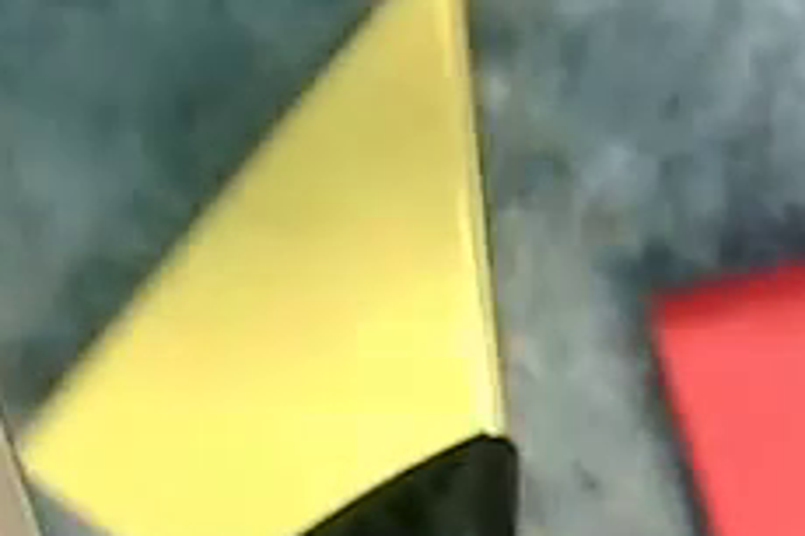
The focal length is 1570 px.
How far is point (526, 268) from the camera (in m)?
0.160
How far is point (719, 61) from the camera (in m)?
0.153
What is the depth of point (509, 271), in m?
0.160
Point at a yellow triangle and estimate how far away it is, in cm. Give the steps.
Pixel: (306, 348)
Edges: (225, 192), (502, 428)
Size in pixels = sqrt((502 - 225)^2 + (428 - 192)^2) = 364 px
Real size: about 3.6 cm
Depth = focal length * real size / size in pixels = 1570 * 3.6 / 364 = 15.5 cm
